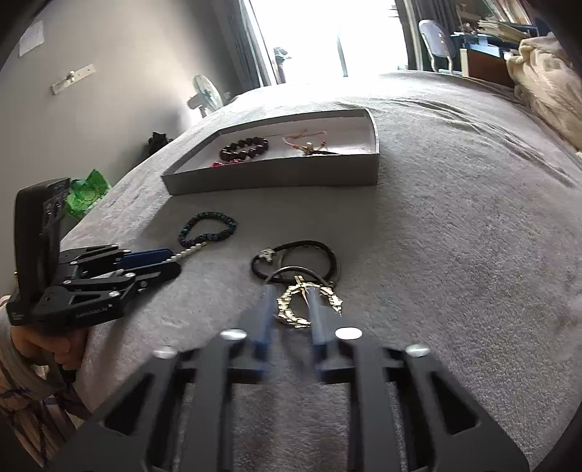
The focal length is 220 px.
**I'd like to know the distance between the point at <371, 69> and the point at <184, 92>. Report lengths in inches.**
about 80.2 inches

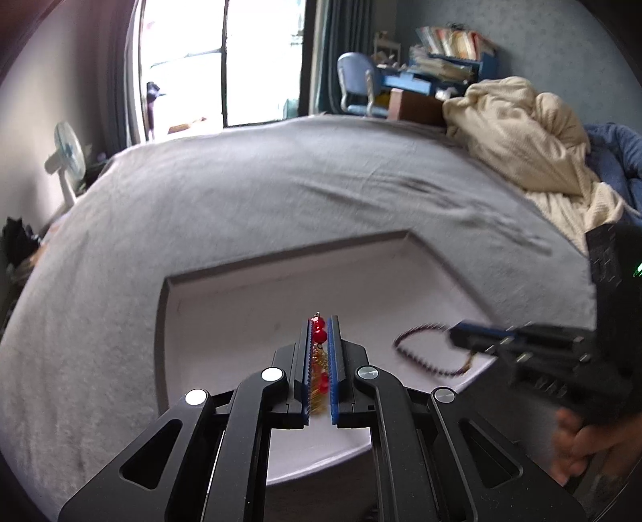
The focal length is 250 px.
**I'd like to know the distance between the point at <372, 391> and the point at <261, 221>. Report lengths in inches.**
about 12.3 inches

